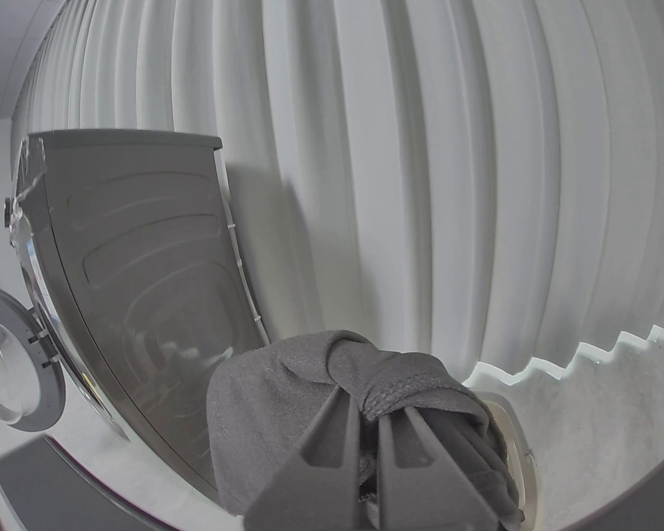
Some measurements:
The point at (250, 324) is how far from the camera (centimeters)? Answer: 61.5
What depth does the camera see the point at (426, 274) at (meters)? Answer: 0.641
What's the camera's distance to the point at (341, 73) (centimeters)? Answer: 53.2
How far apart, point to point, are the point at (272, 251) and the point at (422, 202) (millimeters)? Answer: 470
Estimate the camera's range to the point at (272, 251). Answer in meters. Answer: 0.742
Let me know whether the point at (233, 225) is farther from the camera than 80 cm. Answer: No.
